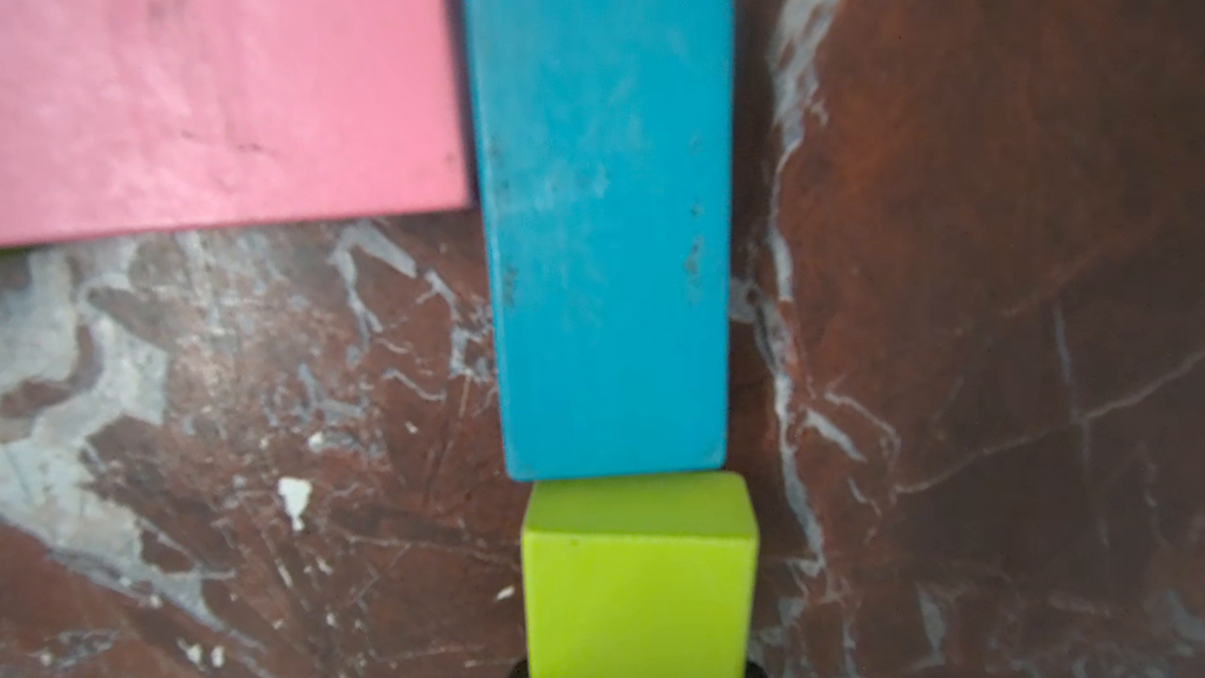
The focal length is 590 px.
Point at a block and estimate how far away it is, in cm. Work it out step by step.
Position in the image: (596, 20)
Endpoints: (482, 210), (730, 205)
Span in the image = √((730 - 482)² + (210 - 205)²) = 248 px
Actual span ≈ 2.9 cm
Depth = focal length · actual span / span in the image = 590 · 2.9 / 248 = 6.9 cm
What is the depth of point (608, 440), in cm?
7.7
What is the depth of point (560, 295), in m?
0.072
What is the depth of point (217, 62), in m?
0.063
